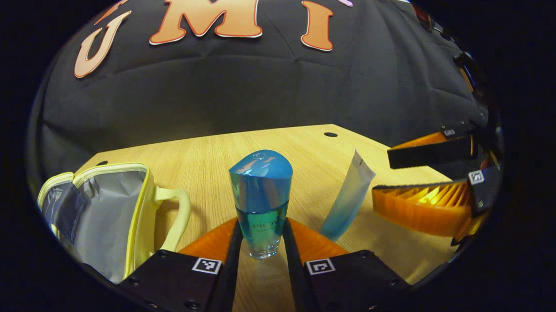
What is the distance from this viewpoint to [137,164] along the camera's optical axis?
201 mm

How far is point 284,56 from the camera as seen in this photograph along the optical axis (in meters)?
0.472

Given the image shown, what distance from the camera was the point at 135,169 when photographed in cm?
20.0

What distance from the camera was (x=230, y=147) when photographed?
46.4 cm

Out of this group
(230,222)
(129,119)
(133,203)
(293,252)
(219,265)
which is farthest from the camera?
(129,119)

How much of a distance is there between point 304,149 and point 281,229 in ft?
1.175

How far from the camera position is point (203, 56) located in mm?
369

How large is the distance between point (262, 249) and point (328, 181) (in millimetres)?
226

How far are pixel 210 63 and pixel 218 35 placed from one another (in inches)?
4.61

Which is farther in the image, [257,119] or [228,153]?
[257,119]

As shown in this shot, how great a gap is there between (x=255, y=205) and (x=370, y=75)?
0.950 m

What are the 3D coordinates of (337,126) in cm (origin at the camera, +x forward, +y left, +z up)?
(72.0, -28.8, 15.8)

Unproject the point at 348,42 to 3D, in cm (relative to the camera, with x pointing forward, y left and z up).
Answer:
(50.5, -35.2, 59.5)

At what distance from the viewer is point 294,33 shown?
1.370 feet

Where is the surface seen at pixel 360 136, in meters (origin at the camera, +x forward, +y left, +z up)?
(0.602, -0.352, 0.091)

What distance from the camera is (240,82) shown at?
47.9cm

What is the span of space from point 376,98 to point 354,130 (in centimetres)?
28.3

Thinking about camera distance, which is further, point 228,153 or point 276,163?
point 228,153

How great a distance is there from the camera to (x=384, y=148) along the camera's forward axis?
1.602 feet

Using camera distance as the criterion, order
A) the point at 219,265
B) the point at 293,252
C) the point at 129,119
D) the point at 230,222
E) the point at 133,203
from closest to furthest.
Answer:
the point at 219,265 < the point at 293,252 < the point at 230,222 < the point at 133,203 < the point at 129,119

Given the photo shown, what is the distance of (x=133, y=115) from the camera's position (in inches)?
14.85

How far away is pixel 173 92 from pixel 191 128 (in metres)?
0.169

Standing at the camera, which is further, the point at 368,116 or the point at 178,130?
the point at 368,116
